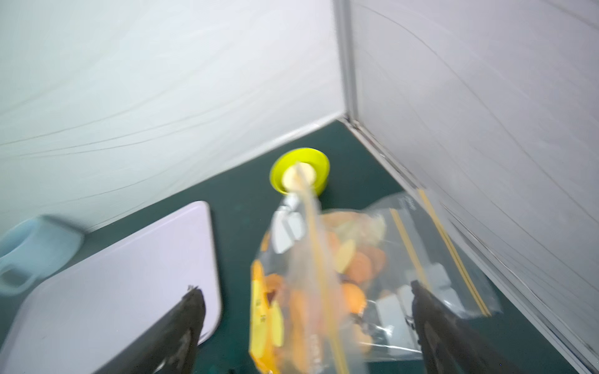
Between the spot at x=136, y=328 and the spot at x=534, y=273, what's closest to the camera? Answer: The spot at x=534, y=273.
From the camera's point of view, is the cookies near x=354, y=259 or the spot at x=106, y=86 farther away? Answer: The spot at x=106, y=86.
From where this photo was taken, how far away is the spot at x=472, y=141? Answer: Approx. 27.6cm.
